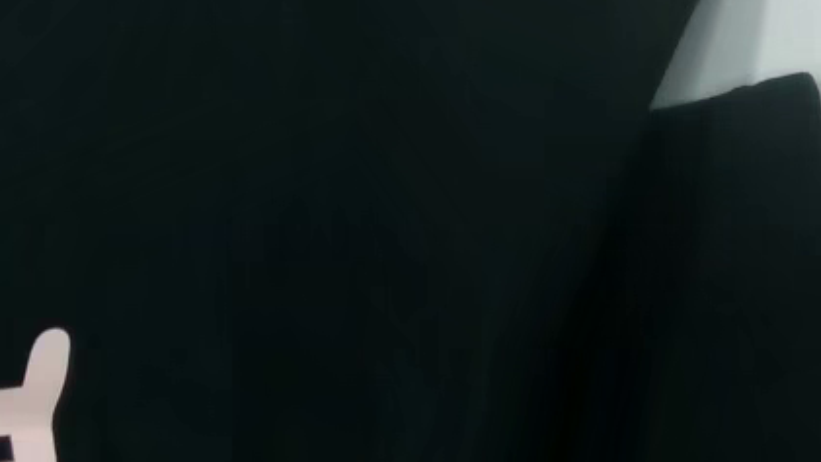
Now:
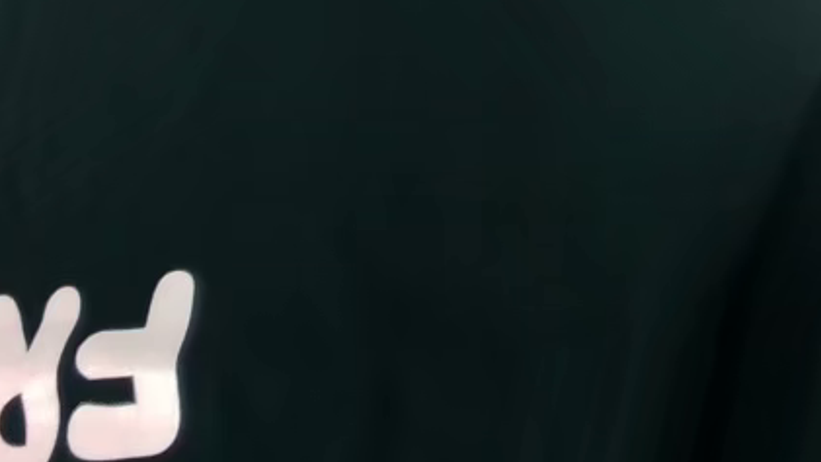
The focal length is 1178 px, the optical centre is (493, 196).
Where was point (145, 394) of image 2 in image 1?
[22, 453]
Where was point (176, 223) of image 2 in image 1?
[52, 281]
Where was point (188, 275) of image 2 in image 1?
[64, 333]
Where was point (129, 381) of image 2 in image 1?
[7, 440]
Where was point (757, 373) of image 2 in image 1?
[596, 406]
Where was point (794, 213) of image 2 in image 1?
[628, 252]
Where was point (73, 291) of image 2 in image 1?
out of view
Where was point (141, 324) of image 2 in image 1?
[18, 383]
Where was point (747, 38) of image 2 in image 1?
[585, 86]
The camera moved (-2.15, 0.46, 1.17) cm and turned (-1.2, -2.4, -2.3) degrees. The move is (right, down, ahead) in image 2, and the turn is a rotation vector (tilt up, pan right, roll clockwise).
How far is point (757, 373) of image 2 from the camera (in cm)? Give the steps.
Match in image 1: (596, 406)
Lens distortion: small
With the camera's turn undone = (596, 406) rotated by (1.2, 2.4, 2.3) degrees = (637, 386)
Disparity in x = 637 - 757 = -120 px
Pixels from centre = 637 - 493 = 144 px
Depth = (focal length × move right - pixels from centre × move ahead) / disparity = (1178 × (-2.15) - 144 × 1.17) / (-120) = (-2532.7 - 168.48) / (-120) = -2701.18 / (-120) = 22.5 cm
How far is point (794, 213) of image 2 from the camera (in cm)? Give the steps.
Match in image 1: (628, 252)
Lens distortion: small
With the camera's turn undone = (628, 252) rotated by (1.2, 2.4, 2.3) degrees = (676, 234)
Disparity in x = 676 - 794 = -118 px
Pixels from centre = 676 - 493 = 183 px
Depth = (focal length × move right - pixels from centre × move ahead) / disparity = (1178 × (-2.15) - 183 × 1.17) / (-118) = (-2532.7 - 214.11) / (-118) = -2746.81 / (-118) = 23.3 cm
